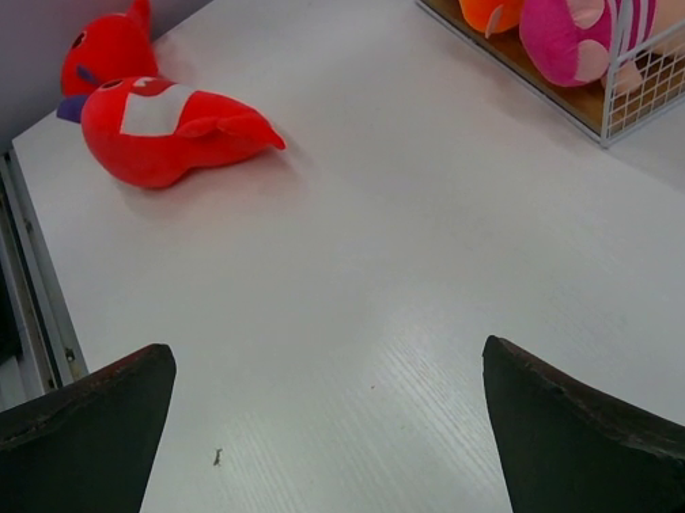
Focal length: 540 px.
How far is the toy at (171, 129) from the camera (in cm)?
49.2
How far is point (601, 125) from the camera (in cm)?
40.9
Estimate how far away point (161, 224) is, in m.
0.530
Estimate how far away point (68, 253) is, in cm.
55.4
